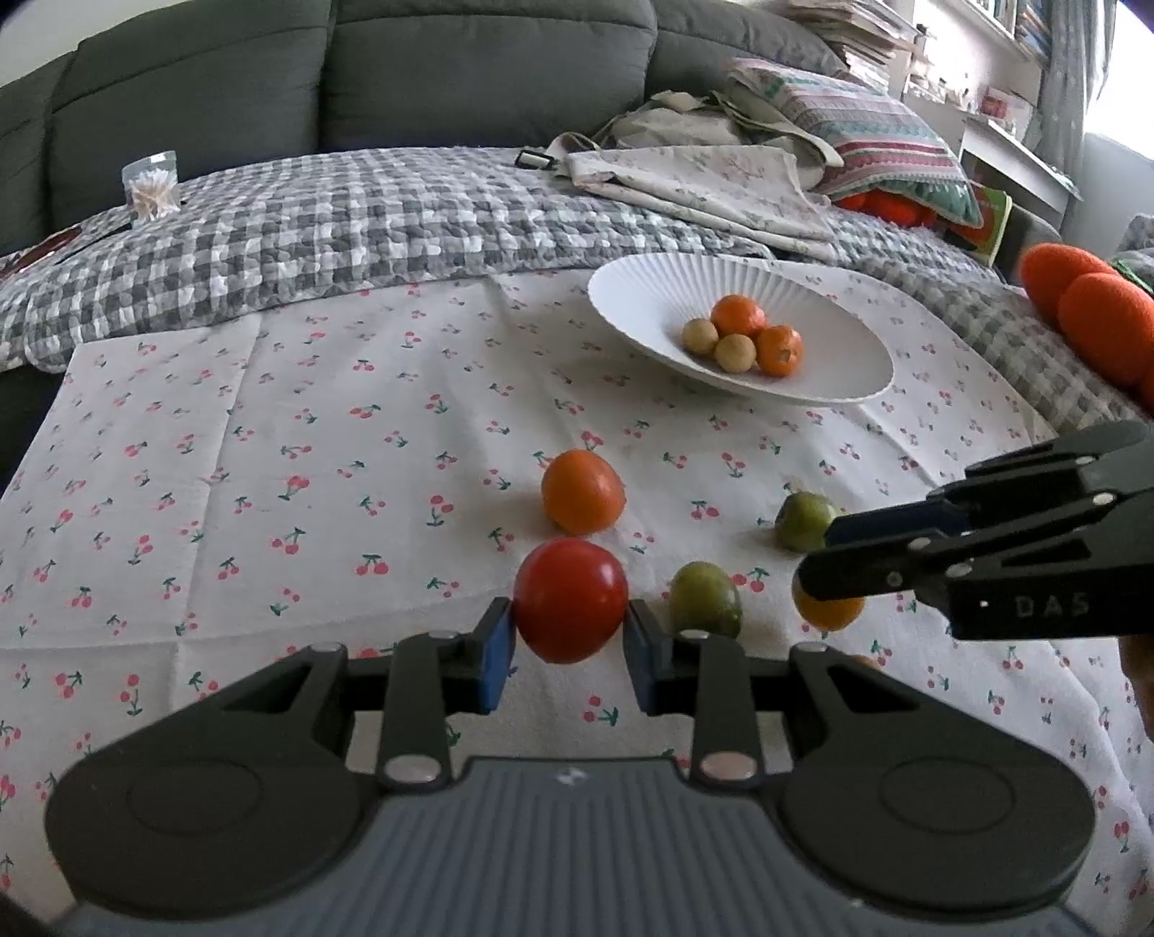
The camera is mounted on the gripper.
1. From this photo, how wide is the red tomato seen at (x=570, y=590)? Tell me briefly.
About 3.3 cm, judging by the image.
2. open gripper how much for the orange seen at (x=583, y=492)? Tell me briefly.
Something like 3.7 cm.
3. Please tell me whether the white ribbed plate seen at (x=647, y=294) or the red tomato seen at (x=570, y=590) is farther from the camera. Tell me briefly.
The white ribbed plate sits farther back.
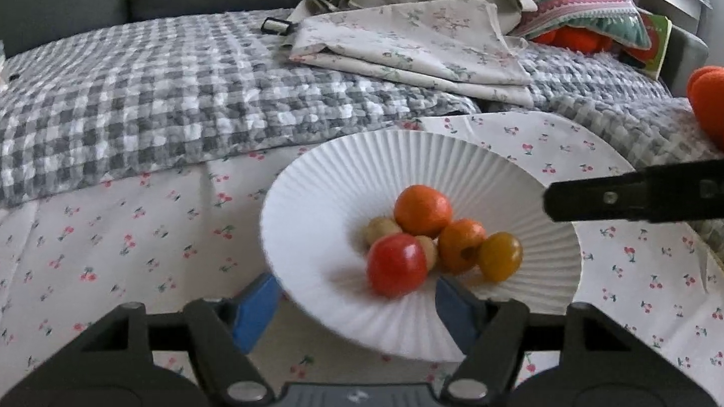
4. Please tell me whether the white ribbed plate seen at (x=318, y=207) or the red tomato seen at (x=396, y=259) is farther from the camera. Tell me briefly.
The white ribbed plate sits farther back.
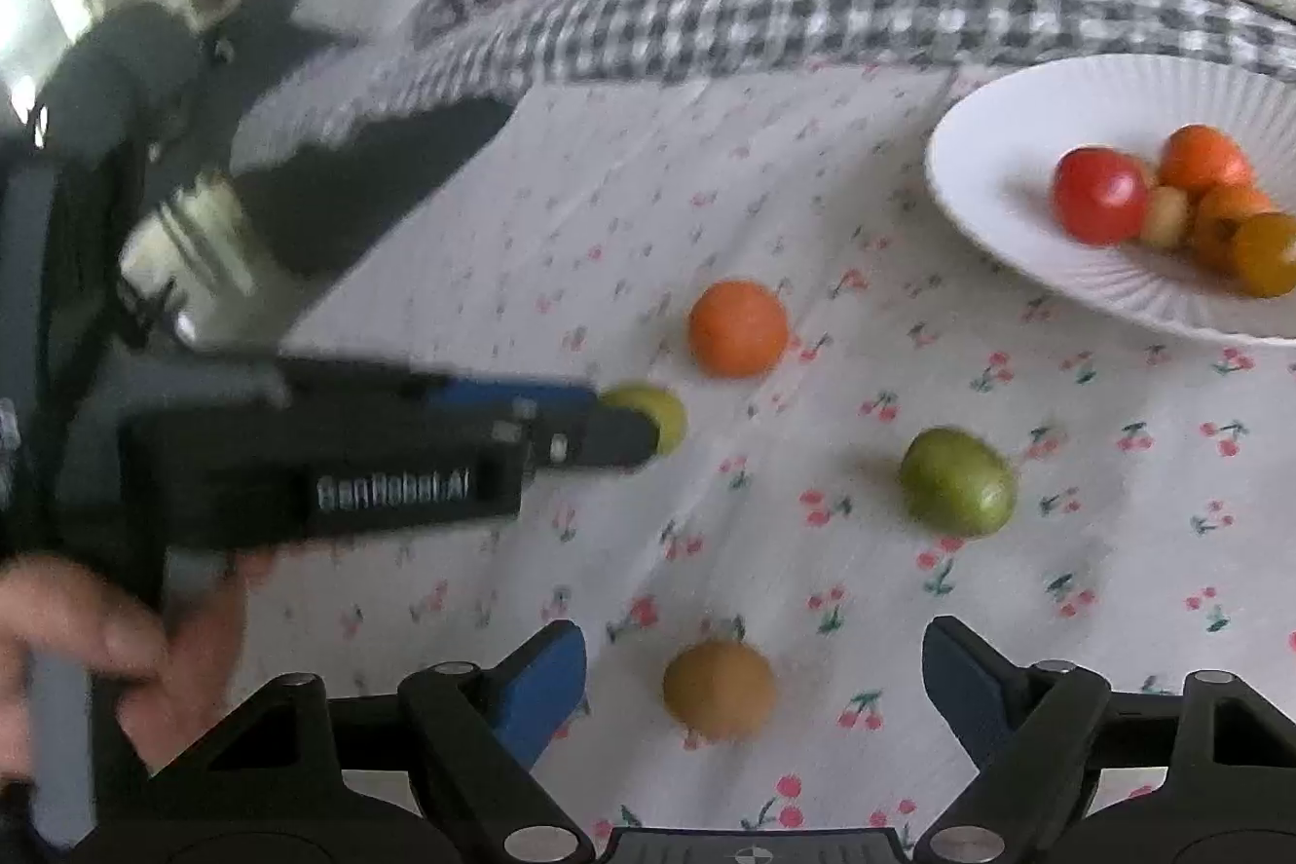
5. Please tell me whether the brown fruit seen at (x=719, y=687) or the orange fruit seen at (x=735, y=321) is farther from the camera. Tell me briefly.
The orange fruit sits farther back.
